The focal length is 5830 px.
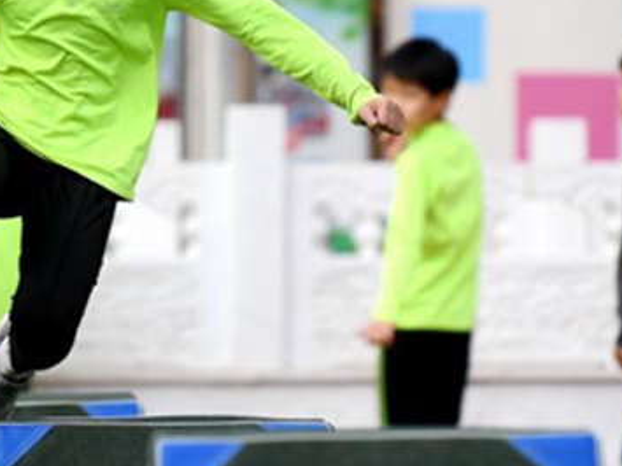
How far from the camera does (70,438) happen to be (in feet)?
38.6

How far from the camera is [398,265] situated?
63.3ft

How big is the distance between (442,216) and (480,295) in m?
3.77

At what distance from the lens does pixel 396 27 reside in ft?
90.7

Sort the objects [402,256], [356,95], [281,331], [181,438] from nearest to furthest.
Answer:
[181,438], [356,95], [402,256], [281,331]

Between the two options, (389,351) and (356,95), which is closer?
(356,95)

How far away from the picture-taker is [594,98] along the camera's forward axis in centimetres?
2779

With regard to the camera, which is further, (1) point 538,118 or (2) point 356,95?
(1) point 538,118

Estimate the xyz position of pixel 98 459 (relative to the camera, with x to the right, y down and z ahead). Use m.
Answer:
(-0.43, 0.46, 11.80)

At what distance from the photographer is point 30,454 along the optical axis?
11.8m

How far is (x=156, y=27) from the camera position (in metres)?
13.3

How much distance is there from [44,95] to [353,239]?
429 inches

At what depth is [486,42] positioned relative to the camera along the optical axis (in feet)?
91.1

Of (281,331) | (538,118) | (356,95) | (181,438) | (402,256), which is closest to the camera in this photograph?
(181,438)

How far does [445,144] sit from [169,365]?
11.4 feet

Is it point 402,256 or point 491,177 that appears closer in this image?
point 402,256

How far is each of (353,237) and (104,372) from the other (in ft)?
5.33

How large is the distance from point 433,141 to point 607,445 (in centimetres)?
372

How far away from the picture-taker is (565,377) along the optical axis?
22.9 m

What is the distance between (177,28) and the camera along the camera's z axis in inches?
1064

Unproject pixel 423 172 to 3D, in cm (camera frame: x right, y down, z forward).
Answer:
(37, -20, 1939)

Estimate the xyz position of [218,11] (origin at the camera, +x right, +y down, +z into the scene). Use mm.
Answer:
(-209, -498, 13097)

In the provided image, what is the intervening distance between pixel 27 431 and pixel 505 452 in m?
2.25
